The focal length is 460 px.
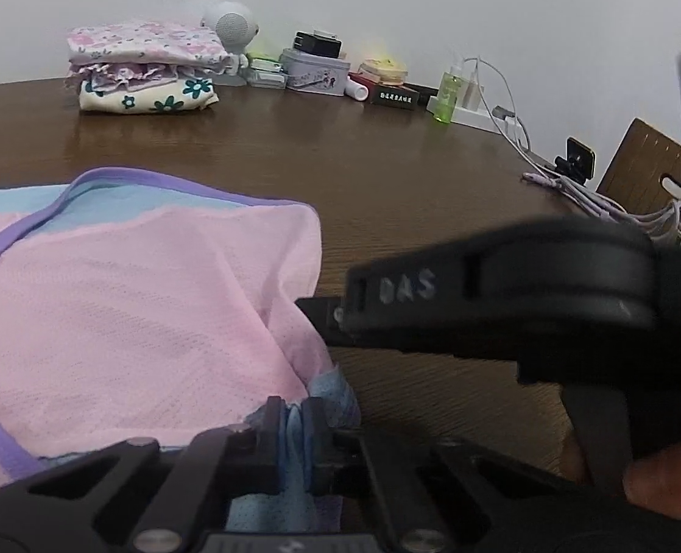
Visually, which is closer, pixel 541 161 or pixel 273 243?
pixel 273 243

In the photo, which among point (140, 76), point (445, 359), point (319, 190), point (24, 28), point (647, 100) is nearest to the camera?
point (445, 359)

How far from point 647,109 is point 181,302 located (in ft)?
5.337

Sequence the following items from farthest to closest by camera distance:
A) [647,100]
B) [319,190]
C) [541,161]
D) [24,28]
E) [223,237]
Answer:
[647,100]
[541,161]
[24,28]
[319,190]
[223,237]

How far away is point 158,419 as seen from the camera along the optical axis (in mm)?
154

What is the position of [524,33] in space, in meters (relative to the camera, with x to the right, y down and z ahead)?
(0.454, -0.582, 0.913)

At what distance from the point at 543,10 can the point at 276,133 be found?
2.874 ft

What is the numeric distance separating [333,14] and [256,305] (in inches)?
27.43

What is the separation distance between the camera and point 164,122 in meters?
0.427

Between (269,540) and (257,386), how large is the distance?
12.6 centimetres

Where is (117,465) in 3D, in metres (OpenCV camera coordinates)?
(-0.043, 0.037, 0.076)

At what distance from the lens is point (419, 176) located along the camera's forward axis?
46.5cm

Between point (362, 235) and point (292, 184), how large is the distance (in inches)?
3.36

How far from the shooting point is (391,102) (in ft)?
2.505

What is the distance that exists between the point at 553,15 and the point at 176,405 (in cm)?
120.8

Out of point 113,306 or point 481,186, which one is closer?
point 113,306

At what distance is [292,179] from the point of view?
37.0 cm

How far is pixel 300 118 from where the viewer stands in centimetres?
54.8

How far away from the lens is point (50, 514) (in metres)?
0.054

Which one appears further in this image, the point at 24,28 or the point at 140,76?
the point at 24,28

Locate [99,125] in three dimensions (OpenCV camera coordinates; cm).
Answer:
(-23.6, -15.6, 39.1)

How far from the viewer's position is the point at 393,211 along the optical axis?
0.369 m

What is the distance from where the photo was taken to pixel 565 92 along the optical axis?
3.475 ft
